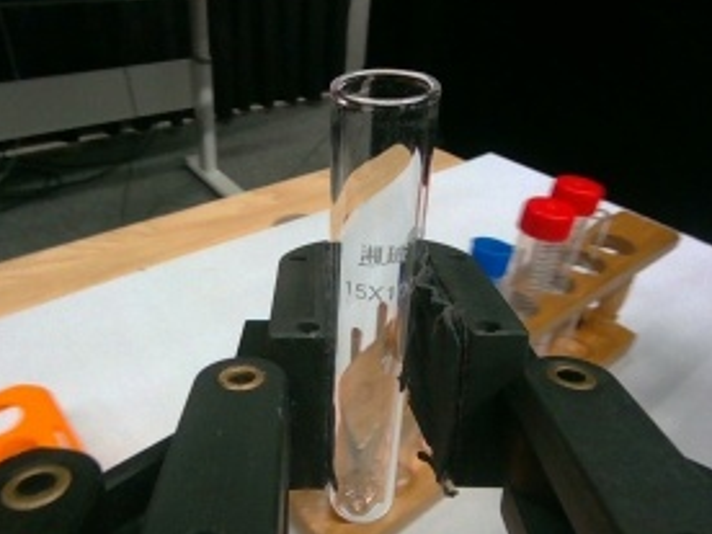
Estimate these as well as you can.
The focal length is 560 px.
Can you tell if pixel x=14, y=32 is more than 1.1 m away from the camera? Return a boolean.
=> True
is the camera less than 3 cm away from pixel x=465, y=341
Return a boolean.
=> False
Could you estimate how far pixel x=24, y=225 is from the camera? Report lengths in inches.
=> From the viewpoint of this photo, pixel x=24, y=225 is 61.0 in away.
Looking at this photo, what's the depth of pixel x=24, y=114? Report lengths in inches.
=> The depth of pixel x=24, y=114 is 58.0 in.
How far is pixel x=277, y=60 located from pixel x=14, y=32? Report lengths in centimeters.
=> Taking depth into account, pixel x=277, y=60 and pixel x=14, y=32 are 104.6 cm apart.
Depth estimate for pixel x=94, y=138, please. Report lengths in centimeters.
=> The distance from the camera to pixel x=94, y=138 is 204.1 cm.
